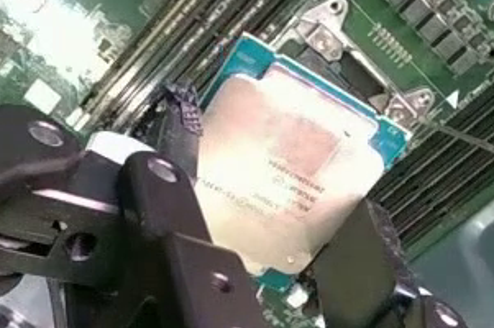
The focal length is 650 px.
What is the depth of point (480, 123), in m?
0.29
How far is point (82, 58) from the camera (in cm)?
28.2
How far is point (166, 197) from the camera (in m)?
0.11
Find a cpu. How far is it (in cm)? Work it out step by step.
Location: (278, 184)
Edges: (205, 115), (349, 211)
Span in the image = √((349 − 205)² + (211 − 115)²) = 173 px
True span ≈ 4.2 cm
Depth = focal length × true span ÷ span in the image = 650 × 4.2 ÷ 173 = 15.8 cm
